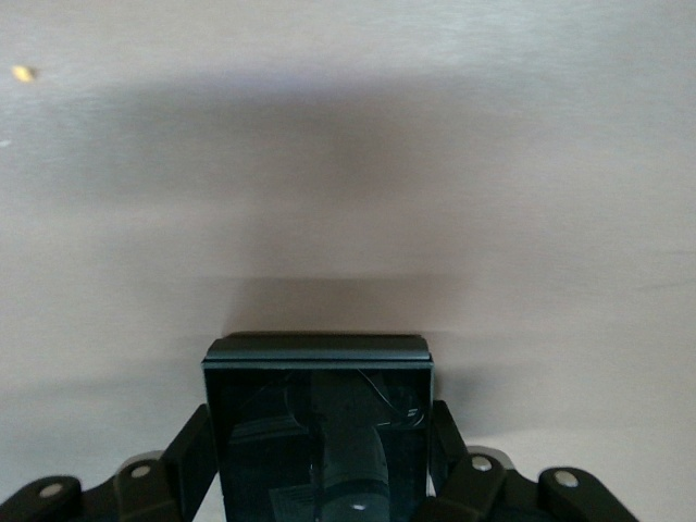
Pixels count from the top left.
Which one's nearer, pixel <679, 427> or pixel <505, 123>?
pixel <505, 123>
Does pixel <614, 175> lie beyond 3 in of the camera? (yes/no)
yes
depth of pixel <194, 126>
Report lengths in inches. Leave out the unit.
4.6
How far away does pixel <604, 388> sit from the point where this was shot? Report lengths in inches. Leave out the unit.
5.6
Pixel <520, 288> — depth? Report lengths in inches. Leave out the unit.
5.1
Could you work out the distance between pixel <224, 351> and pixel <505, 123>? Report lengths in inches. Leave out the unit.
4.0
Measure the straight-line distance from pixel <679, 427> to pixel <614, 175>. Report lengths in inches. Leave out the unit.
3.8
